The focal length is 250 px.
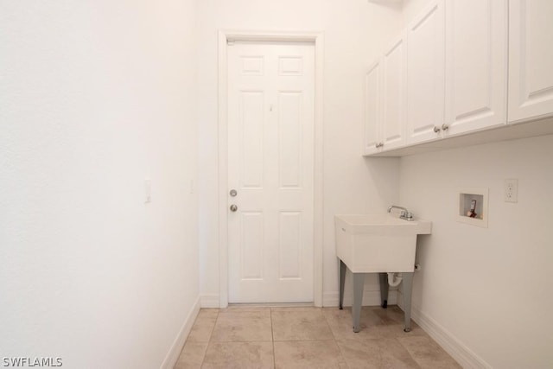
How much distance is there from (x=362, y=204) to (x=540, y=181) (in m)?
1.28

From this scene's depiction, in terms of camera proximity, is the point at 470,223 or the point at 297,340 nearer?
the point at 470,223

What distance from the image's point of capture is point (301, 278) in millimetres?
2371

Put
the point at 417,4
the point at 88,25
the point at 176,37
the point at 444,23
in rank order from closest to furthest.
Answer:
the point at 88,25 < the point at 444,23 < the point at 176,37 < the point at 417,4

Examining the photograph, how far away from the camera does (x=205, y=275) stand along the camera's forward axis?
2314mm

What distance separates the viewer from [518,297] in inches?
49.6

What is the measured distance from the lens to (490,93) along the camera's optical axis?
1073mm

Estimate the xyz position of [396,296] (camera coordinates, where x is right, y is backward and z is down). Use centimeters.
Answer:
(112, -235, 105)

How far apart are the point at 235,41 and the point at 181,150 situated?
1.22m

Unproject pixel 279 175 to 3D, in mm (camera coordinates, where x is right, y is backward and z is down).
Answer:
(28, -2355, -81)

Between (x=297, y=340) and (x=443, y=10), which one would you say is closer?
(x=443, y=10)

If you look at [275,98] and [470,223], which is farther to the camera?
[275,98]

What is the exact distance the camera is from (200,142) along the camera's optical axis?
7.54 ft

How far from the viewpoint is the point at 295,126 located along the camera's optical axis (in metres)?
2.35

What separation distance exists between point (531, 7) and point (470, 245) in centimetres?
123

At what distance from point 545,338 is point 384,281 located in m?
1.19

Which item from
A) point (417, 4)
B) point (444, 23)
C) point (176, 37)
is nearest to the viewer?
point (444, 23)

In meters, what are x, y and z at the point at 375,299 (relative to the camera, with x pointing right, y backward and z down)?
(0.92, -2.35, 1.07)

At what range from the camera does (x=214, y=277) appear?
7.60 ft

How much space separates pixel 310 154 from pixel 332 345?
1.53m

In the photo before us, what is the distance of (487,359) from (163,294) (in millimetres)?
1871

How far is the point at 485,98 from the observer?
3.59 ft

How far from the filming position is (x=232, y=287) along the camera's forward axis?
7.71 ft
